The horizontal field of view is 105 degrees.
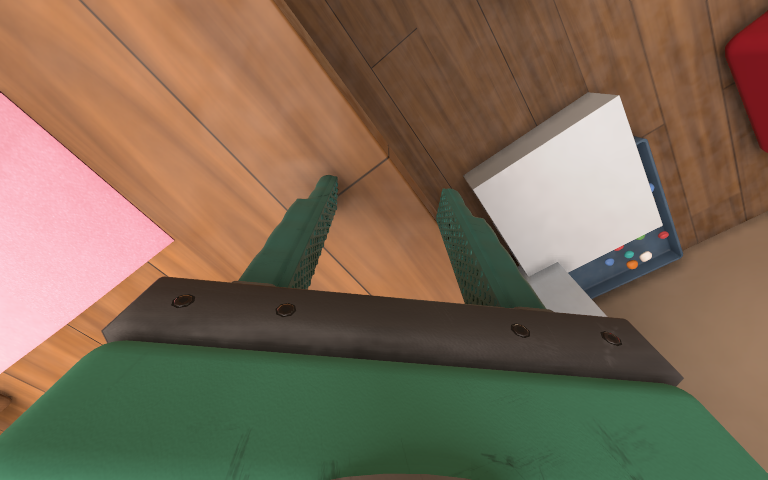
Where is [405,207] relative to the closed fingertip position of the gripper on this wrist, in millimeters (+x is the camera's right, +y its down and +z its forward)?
(12, 6, 3)

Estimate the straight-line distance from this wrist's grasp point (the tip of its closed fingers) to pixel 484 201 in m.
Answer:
0.71

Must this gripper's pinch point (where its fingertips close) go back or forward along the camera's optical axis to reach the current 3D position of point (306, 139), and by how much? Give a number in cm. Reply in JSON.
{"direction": "back", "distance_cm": 1.9}

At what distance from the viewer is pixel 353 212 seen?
0.21 metres

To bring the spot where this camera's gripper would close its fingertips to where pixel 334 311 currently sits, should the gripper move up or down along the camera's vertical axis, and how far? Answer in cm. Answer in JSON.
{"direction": "down", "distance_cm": 4.6}

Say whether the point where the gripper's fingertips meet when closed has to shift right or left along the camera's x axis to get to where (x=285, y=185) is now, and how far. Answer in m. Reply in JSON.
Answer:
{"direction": "left", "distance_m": 0.070}

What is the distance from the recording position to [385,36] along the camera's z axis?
2.539 feet

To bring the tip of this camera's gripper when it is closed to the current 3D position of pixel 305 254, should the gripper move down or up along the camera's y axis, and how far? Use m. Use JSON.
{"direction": "down", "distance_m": 0.035}

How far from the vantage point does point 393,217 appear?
213 mm

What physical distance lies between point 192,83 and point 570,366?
0.22 metres

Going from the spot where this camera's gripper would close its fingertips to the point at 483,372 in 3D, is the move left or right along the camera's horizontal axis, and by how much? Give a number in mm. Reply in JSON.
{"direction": "right", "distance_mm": 18}

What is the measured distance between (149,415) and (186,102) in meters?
0.19

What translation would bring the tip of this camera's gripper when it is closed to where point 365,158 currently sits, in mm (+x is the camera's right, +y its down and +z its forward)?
(-15, -24, -14)

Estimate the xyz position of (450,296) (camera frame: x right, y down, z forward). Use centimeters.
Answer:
(5.5, 4.7, 24.8)

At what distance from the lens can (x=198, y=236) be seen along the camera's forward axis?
222mm

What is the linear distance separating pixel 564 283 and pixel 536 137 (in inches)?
17.01

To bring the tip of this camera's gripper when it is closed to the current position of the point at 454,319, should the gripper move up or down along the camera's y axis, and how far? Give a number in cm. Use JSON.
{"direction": "down", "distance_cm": 4.9}

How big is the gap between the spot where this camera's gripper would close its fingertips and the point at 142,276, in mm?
210

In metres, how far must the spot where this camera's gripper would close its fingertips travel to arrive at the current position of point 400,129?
0.74

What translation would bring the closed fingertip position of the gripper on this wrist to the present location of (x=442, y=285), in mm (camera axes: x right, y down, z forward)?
(45, 66, 36)
